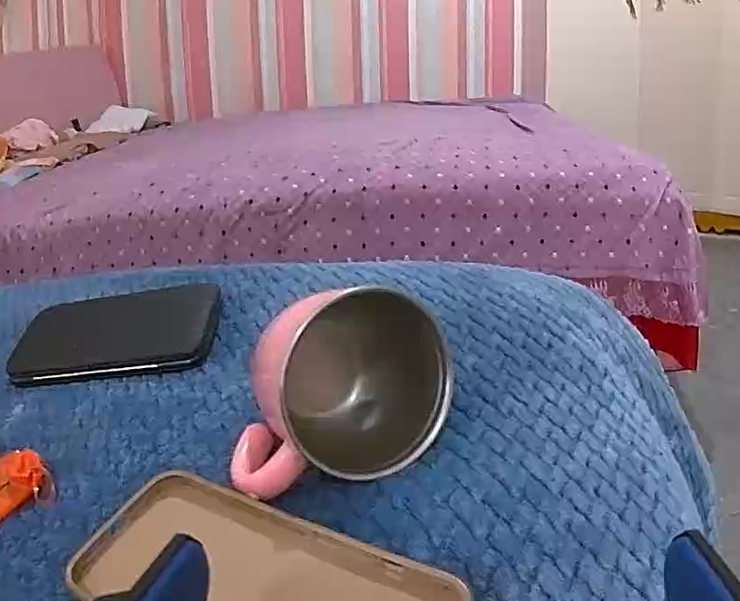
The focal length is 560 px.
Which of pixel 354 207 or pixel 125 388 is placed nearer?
pixel 125 388

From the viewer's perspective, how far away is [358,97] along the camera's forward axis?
108.35 inches

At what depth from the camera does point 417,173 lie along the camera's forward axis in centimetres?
93.3

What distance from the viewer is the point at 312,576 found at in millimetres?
177

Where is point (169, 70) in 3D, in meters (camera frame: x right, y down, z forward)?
(-1.118, -1.282, 2.760)

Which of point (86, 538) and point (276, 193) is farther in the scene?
point (276, 193)

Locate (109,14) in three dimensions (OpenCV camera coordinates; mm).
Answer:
(-1502, -1654, 2628)

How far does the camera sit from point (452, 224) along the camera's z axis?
3.024 ft

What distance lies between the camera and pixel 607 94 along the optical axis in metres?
2.042

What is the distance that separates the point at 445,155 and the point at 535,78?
5.207 ft

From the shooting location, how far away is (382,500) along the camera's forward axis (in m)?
0.208

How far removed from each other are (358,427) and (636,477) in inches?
4.99

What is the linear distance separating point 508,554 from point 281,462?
0.094 metres

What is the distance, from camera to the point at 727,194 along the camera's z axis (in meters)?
2.119

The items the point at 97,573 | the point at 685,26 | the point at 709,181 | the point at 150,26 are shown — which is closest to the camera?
the point at 97,573

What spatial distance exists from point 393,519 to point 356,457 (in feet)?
0.124

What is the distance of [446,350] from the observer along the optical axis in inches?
9.32

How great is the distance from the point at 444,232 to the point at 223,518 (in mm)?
770

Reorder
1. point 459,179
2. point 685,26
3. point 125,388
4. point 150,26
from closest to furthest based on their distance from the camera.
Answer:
point 125,388 < point 459,179 < point 685,26 < point 150,26

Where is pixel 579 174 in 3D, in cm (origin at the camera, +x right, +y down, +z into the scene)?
(35.0, -22.3, 89.0)

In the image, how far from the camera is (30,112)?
6.734ft

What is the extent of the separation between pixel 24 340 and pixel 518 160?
0.835 meters

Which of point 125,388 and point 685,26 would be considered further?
point 685,26
